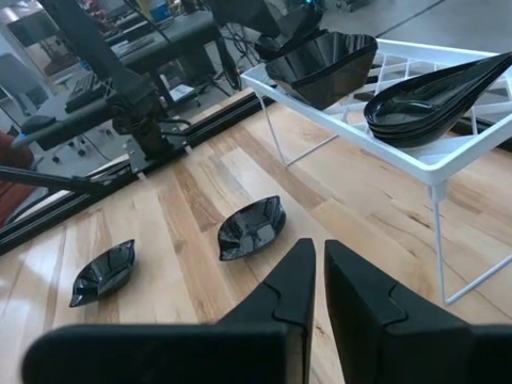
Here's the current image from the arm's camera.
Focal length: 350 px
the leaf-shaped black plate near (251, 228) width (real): 3.5 inches.
